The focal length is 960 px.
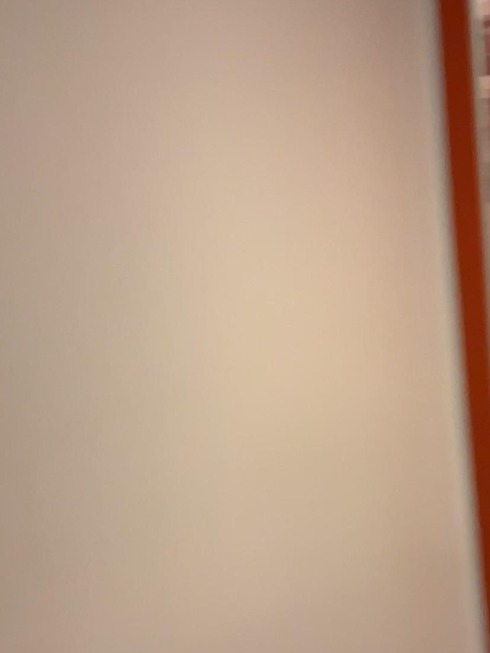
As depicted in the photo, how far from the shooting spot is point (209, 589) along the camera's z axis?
1592 millimetres

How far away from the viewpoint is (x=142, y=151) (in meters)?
1.49

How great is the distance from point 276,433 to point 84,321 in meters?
0.40

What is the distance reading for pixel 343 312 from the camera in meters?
1.71

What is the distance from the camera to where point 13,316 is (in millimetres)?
1396

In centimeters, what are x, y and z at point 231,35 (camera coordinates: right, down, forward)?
(-2, -47, 156)

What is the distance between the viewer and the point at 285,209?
5.37ft

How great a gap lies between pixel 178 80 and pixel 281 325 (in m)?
0.44

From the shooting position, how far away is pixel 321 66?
1.66 meters

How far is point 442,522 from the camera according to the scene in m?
1.86

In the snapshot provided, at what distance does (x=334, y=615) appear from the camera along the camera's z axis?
1.74 m

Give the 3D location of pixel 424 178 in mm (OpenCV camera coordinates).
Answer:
(339, -280, 1802)

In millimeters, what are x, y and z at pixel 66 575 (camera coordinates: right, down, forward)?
(-269, 376, 1453)

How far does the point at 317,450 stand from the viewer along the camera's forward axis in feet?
5.56
